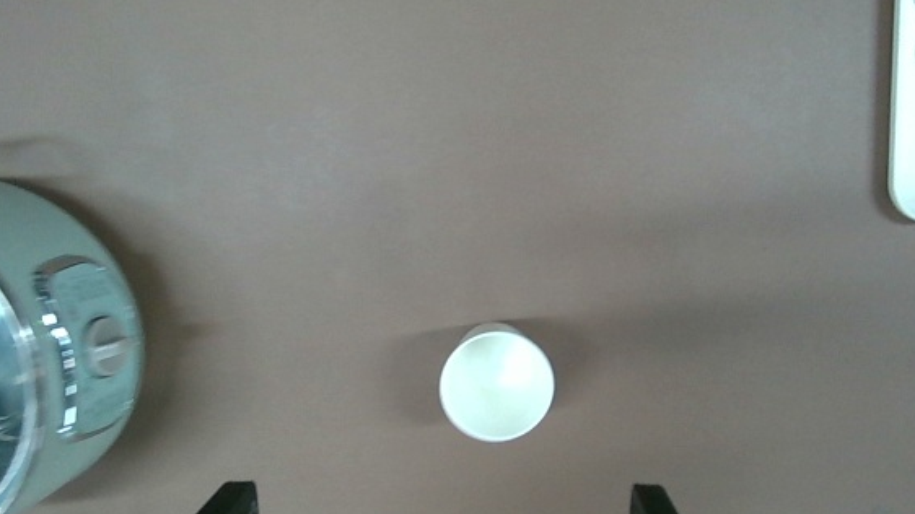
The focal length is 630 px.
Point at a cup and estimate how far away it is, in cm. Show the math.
Pixel: (505, 407)
Edge pixels: (464, 431), (530, 340)
Apparent size = sqrt((530 - 464)**2 + (431 - 340)**2) = 112 px
Real size ~ 7.8 cm
Depth = focal length * real size / apparent size = 630 * 7.8 / 112 = 43.9 cm
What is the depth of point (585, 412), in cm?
52.2
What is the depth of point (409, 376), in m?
0.514
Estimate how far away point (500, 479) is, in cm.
52.8
